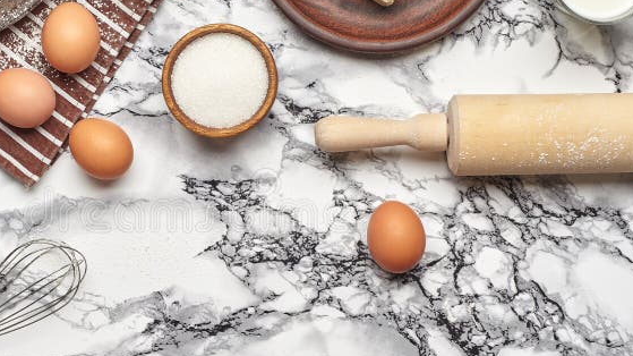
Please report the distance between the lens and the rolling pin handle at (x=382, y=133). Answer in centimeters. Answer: 93.7 centimeters
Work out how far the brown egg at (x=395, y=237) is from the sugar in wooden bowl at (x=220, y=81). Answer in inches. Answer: 7.2 inches
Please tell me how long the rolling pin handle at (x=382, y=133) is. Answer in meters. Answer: 0.102 meters
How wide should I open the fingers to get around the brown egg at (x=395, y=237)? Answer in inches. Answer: 1.7 inches
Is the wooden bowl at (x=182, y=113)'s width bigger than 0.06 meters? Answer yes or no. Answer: Yes
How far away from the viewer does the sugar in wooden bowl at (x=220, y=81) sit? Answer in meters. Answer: 0.942 meters
